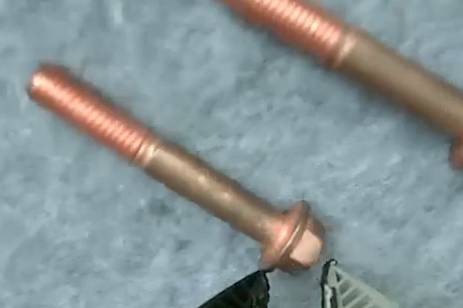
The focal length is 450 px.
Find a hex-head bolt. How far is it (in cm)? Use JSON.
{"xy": [290, 235], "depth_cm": 11.3}
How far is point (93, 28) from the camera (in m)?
0.099
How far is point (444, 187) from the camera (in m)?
0.121
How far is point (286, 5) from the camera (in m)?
0.092
